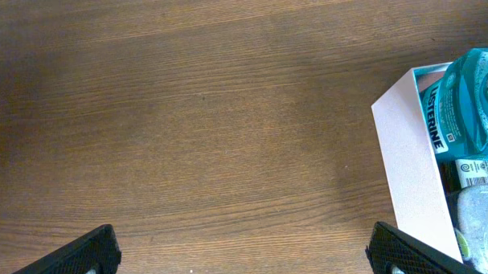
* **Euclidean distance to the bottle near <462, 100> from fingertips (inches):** 7.3
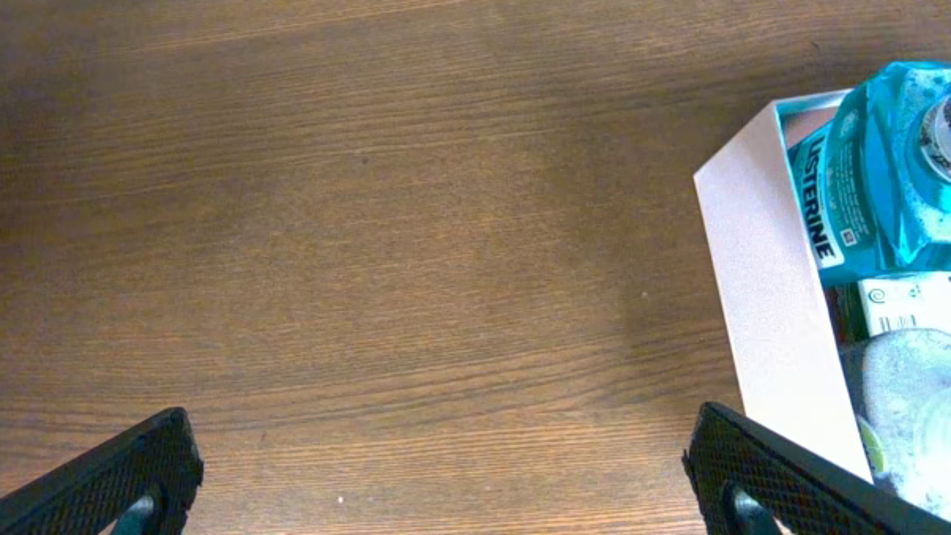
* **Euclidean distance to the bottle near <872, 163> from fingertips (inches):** 7.3
